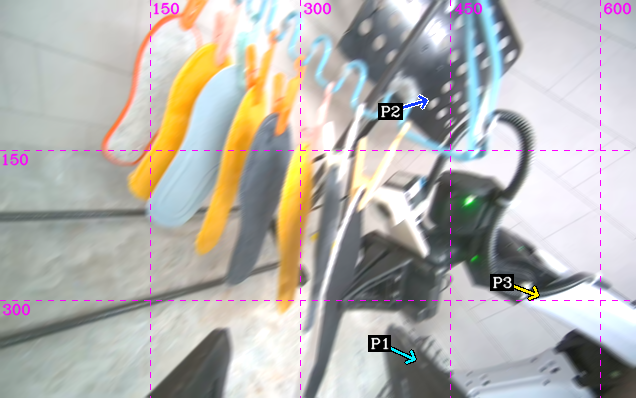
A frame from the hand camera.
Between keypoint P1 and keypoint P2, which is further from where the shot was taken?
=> keypoint P2
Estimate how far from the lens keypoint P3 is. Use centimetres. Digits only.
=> 26.3
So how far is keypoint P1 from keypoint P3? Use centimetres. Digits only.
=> 30.9
